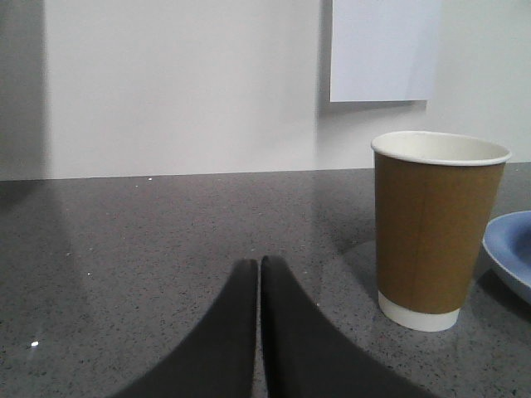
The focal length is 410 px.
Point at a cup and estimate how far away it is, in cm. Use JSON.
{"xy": [437, 228], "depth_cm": 26.2}
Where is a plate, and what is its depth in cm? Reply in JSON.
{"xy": [510, 249], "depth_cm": 39.1}
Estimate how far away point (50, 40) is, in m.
0.603
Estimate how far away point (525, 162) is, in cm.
70.9
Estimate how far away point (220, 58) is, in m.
0.635
